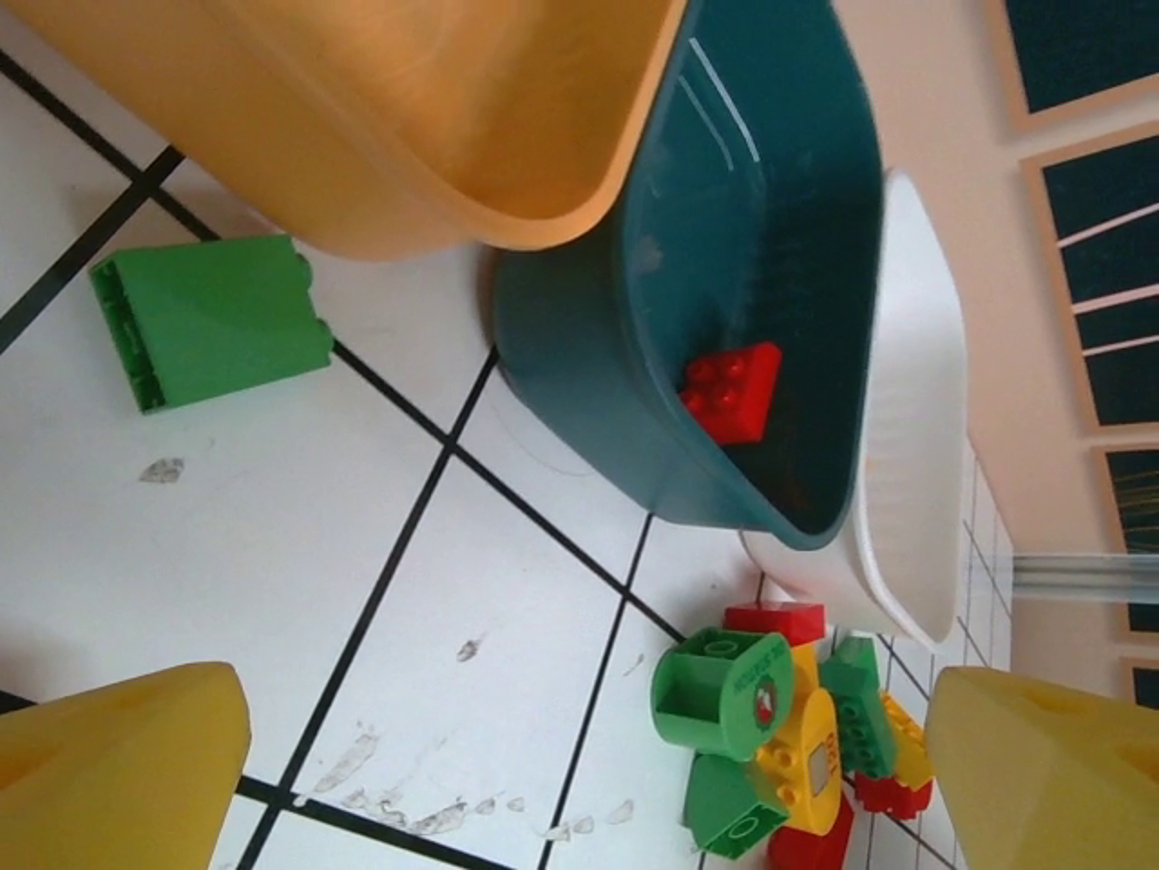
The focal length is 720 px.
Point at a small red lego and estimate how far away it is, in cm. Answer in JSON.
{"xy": [727, 394], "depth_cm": 28.7}
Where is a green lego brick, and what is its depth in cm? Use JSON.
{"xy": [210, 318], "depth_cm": 14.8}
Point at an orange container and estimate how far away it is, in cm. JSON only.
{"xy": [292, 107], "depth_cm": 12.5}
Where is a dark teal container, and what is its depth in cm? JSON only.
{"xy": [737, 240], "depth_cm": 36.6}
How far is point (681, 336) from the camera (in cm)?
31.6
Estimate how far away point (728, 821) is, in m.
0.275
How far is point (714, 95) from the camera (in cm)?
35.0
